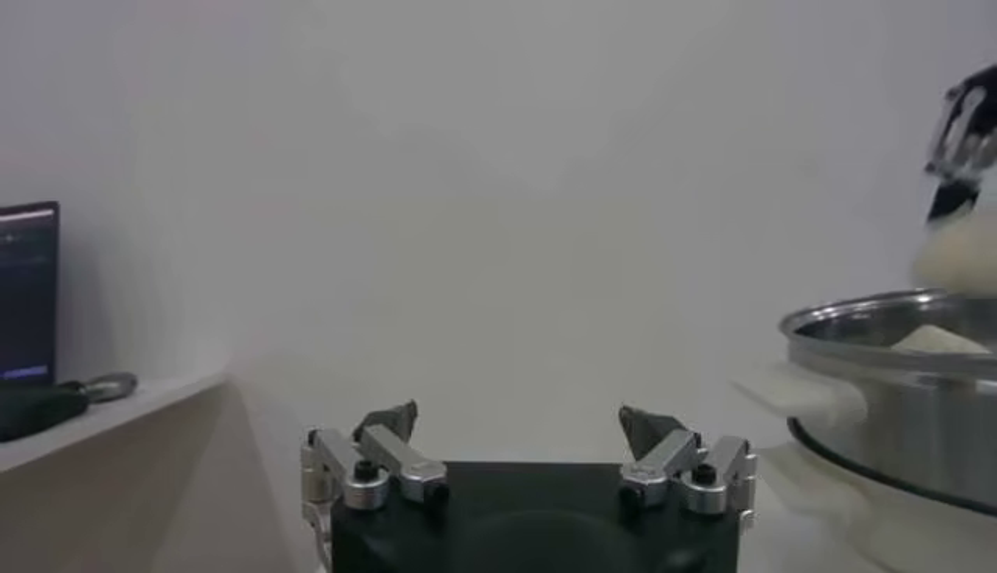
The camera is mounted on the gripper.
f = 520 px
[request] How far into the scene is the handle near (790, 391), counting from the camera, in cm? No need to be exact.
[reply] Looks like 30 centimeters.
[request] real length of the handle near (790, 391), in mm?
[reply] I'd say 72 millimeters.
